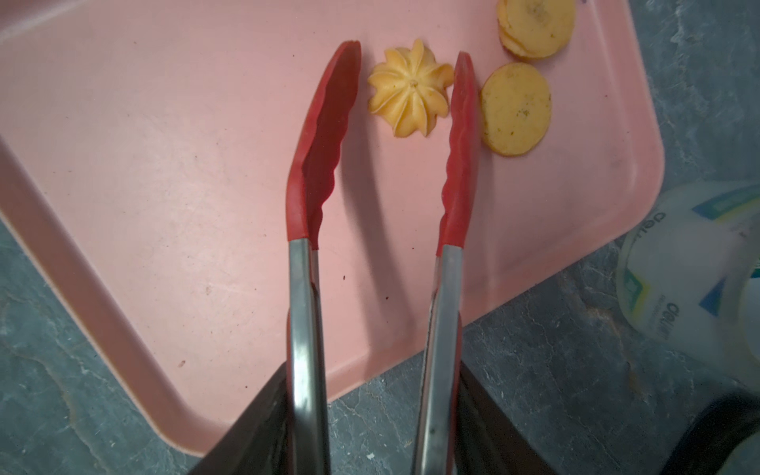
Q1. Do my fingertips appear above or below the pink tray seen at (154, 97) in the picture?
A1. Below.

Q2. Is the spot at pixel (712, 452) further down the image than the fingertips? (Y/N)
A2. Y.

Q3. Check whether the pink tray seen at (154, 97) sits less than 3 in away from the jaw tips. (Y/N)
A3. N.

